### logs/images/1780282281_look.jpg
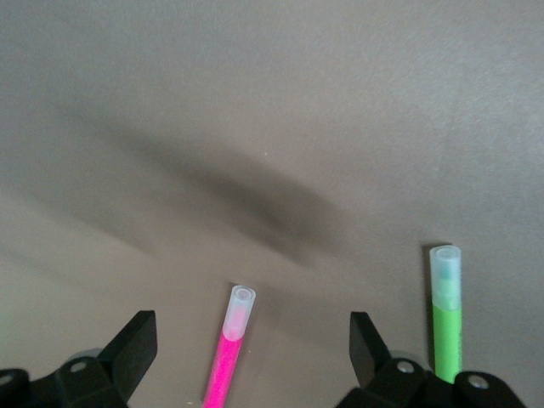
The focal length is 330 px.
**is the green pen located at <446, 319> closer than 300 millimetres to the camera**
Yes.

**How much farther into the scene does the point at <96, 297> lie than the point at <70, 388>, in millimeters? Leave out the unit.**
142

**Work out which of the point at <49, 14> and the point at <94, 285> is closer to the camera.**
point at <49, 14>

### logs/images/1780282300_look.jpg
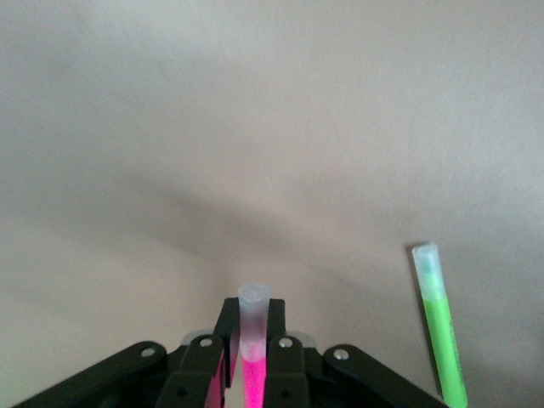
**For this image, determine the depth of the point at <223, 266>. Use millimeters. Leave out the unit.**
236

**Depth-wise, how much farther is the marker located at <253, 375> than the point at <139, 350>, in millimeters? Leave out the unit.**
63

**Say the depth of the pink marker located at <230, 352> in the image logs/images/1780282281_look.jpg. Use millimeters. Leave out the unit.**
230

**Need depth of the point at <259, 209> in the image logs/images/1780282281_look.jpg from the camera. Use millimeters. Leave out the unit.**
187

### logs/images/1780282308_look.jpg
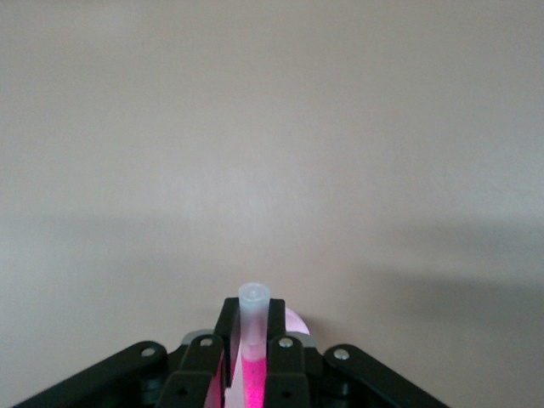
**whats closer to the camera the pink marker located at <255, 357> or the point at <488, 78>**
pink marker located at <255, 357>

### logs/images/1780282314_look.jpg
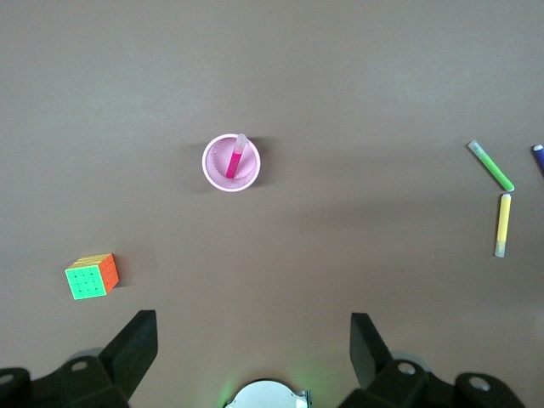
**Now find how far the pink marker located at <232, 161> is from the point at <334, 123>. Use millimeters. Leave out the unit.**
199

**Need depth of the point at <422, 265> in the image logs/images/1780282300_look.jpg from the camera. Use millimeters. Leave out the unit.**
210

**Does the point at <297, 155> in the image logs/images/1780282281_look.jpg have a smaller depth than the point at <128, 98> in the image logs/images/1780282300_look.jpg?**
Yes.

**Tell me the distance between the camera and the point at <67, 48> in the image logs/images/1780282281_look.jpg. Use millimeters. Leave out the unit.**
165

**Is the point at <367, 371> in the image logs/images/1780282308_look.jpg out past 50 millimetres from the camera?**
Yes.

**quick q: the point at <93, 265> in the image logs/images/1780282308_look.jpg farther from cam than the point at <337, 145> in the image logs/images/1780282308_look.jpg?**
Yes.

